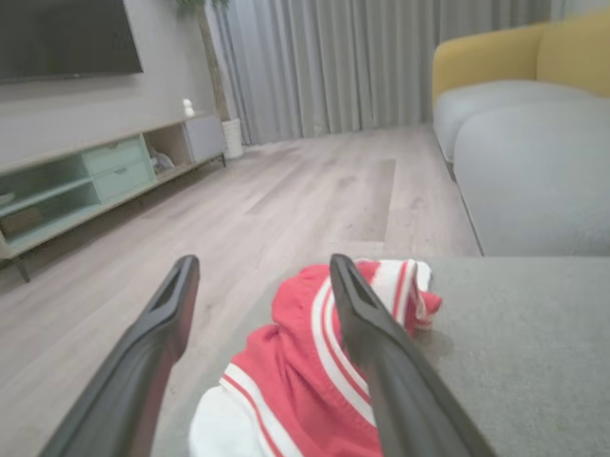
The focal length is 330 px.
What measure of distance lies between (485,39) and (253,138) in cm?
242.6

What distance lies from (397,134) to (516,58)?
100.0 centimetres

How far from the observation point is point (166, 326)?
0.239 ft

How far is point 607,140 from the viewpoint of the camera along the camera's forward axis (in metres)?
0.73

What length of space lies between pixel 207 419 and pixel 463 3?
3779mm

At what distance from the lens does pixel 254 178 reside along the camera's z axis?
2441 millimetres

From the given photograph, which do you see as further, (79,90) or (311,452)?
(79,90)

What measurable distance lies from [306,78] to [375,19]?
2.704 feet

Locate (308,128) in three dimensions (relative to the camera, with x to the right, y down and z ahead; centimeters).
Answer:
(3.2, -111.9, 376.2)

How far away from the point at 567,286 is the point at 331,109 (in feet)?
11.72

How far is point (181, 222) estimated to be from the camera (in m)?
1.78

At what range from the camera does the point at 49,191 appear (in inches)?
59.25

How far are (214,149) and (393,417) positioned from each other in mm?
2916

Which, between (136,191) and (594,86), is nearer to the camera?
(594,86)

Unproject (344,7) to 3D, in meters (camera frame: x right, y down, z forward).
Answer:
(0.366, -2.107, 3.219)

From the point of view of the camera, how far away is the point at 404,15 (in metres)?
3.15

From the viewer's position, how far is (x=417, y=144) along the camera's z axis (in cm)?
260.8

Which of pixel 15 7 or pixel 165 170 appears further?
pixel 165 170

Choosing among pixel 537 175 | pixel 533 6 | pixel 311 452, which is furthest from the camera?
pixel 533 6

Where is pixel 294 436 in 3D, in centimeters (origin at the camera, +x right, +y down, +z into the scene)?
(-0.5, 11.0, 16.8)

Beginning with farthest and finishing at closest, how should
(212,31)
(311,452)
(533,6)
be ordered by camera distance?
1. (212,31)
2. (533,6)
3. (311,452)

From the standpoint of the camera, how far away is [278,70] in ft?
11.79

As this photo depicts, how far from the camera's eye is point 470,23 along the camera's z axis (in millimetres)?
3072
